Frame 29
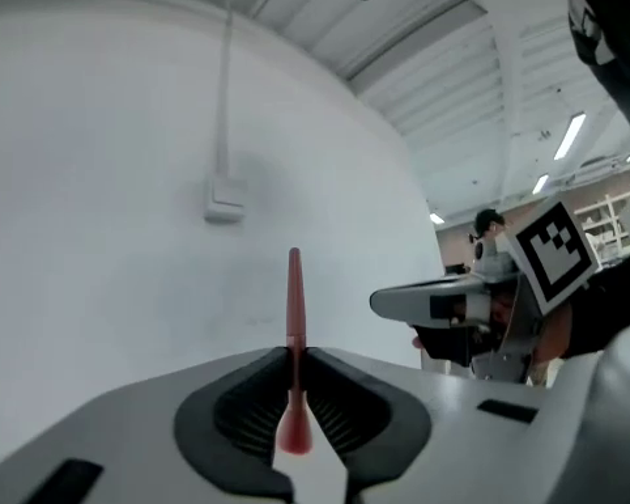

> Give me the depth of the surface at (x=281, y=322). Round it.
Around 17 in.
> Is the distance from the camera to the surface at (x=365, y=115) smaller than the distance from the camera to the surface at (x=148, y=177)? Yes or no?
No.
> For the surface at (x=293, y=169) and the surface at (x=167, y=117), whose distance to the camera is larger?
The surface at (x=293, y=169).
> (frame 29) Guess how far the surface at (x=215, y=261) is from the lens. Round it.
Around 14 in.
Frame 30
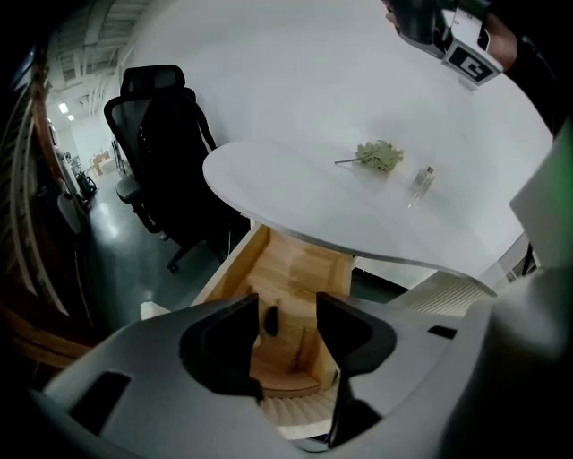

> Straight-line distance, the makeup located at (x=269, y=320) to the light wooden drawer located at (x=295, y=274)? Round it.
Around 5 in.
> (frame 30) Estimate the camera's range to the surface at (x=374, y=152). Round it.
Around 13 in.
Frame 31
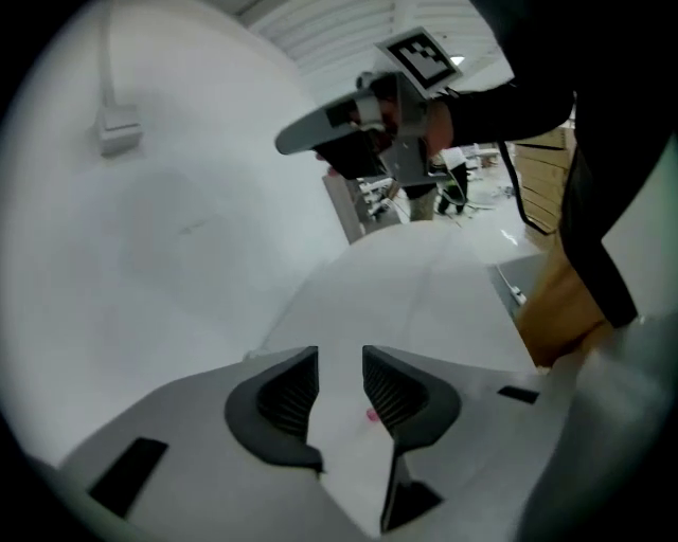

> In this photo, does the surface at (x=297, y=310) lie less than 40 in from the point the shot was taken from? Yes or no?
Yes.
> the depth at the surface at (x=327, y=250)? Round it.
Around 34 in.
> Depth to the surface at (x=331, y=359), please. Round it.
Around 11 in.
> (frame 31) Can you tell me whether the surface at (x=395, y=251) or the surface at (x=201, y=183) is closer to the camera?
The surface at (x=201, y=183).
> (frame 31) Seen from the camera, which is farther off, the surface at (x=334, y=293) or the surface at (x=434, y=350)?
The surface at (x=334, y=293).
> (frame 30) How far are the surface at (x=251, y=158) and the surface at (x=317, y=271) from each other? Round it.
Around 12 in.
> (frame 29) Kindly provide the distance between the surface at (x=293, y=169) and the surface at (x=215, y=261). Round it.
Around 17 in.
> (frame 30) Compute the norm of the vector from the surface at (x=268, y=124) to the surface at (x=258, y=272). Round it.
Around 27 in.
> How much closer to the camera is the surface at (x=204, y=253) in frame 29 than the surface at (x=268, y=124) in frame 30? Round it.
9 in.
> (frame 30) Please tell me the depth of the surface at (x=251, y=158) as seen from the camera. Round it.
Around 9 in.
